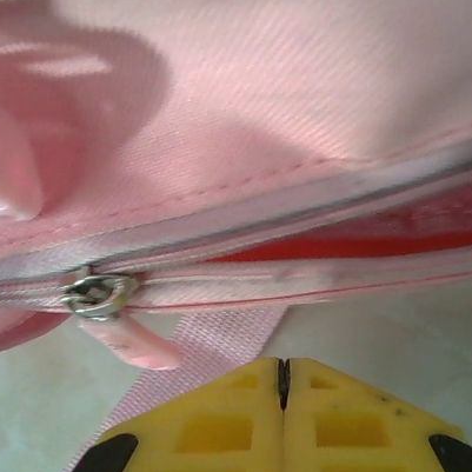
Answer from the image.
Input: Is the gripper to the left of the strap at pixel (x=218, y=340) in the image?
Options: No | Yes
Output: No
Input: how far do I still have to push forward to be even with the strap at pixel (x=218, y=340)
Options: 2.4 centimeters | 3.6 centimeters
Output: 3.6 centimeters
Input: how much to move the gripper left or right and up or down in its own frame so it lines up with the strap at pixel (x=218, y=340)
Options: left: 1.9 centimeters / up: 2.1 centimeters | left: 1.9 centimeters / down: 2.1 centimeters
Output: left: 1.9 centimeters / down: 2.1 centimeters
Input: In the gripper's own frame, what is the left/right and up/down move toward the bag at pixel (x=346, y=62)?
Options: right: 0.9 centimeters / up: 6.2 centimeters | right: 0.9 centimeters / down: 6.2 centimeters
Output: right: 0.9 centimeters / up: 6.2 centimeters
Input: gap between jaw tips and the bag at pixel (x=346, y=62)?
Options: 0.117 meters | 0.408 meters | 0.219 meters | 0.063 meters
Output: 0.063 meters
